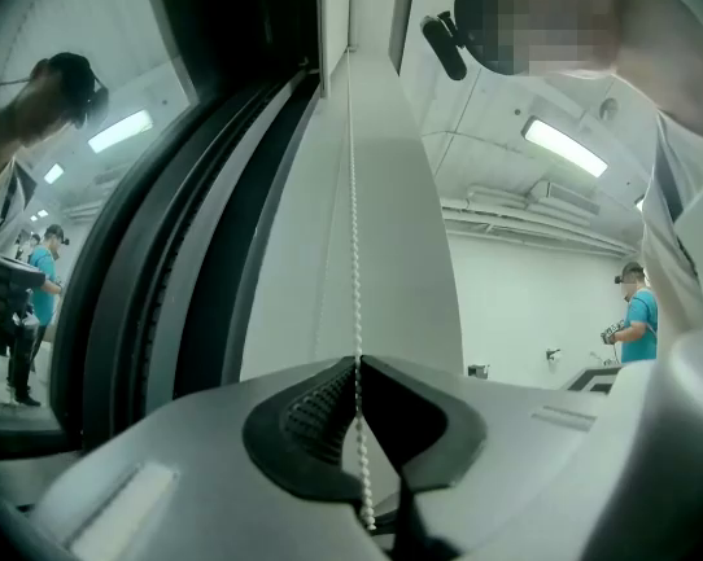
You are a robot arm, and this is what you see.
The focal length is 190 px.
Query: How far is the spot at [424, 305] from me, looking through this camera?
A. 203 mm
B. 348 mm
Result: A
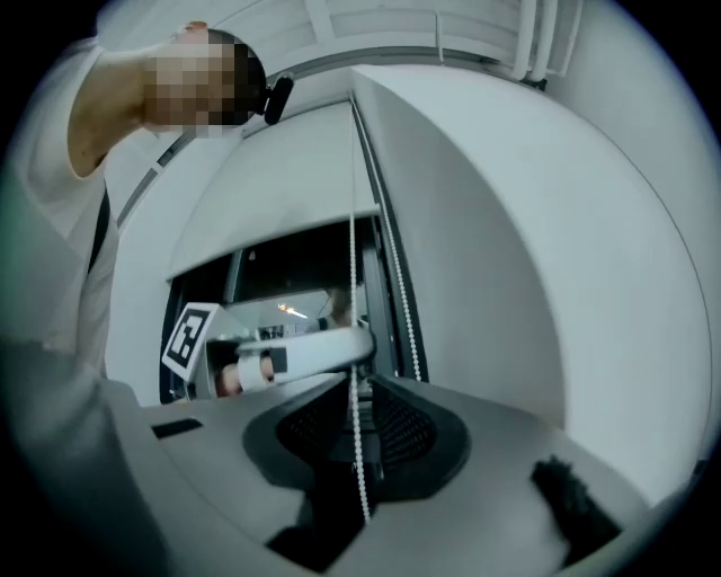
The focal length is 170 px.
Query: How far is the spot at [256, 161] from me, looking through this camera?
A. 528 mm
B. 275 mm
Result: A
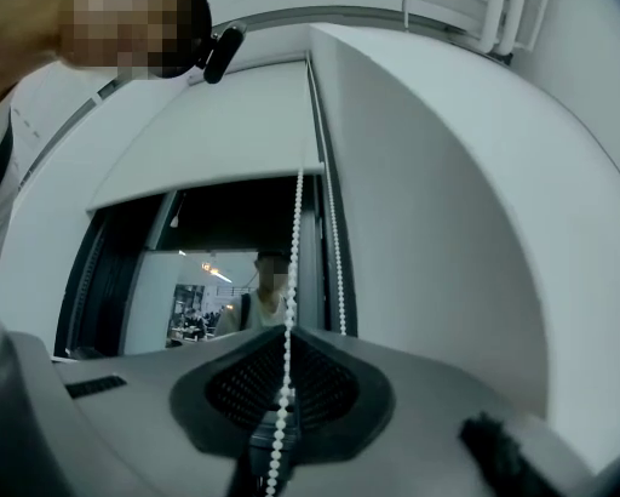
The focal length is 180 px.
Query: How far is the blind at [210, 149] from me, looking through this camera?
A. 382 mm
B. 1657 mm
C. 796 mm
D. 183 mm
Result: A
